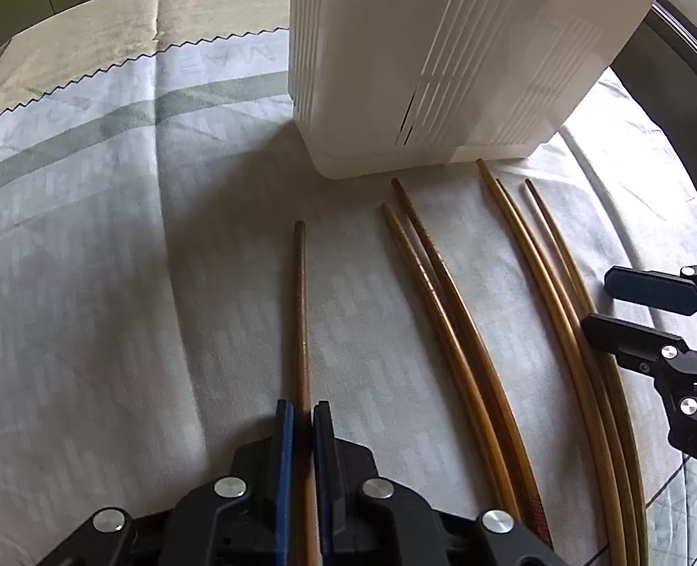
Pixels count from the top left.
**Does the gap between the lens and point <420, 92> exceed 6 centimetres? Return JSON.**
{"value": true}

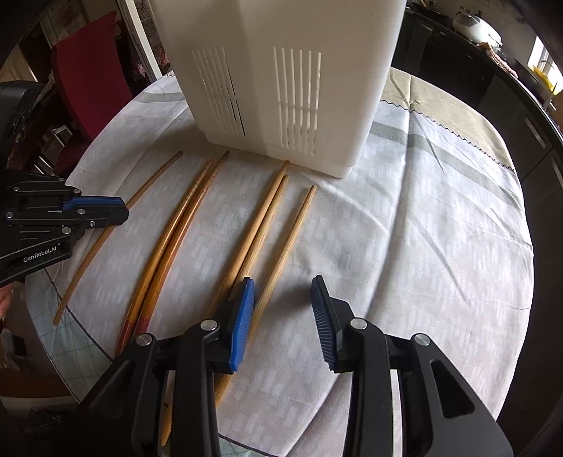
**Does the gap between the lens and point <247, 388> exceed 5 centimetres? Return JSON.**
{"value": true}

